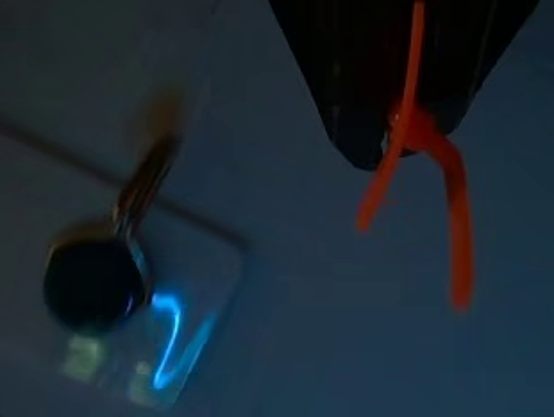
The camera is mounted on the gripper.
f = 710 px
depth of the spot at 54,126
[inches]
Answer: 5.8 inches
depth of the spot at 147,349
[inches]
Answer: 6.3 inches
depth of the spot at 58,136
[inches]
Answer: 5.8 inches
